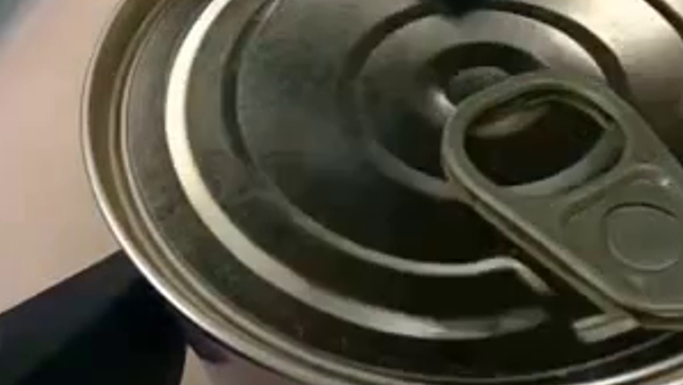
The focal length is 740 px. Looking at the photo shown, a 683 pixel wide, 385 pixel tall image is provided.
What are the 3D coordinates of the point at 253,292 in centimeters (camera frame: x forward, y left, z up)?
(7.5, 0.9, -1.0)

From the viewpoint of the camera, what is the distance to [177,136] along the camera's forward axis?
0.281 ft

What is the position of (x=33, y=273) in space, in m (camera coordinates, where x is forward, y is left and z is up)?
(0.165, 0.066, -0.017)

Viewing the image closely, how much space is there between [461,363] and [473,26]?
44 mm

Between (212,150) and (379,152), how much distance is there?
0.019 metres

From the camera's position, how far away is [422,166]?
83 millimetres

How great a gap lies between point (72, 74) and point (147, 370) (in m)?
0.122

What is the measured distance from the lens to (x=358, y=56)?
0.300ft

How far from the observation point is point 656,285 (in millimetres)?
71

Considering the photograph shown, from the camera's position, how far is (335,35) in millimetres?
93

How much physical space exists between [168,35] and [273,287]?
0.037m

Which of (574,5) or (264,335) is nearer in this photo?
(264,335)

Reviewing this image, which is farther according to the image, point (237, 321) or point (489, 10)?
point (489, 10)

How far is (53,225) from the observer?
17.0 cm

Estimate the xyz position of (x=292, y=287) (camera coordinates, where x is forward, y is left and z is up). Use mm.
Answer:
(76, 5, -9)

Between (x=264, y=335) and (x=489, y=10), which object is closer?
(x=264, y=335)

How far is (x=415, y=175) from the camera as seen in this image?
83mm

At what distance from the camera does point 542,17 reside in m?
0.094

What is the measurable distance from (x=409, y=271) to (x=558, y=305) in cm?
1.5

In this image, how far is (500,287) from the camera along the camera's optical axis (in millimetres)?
75
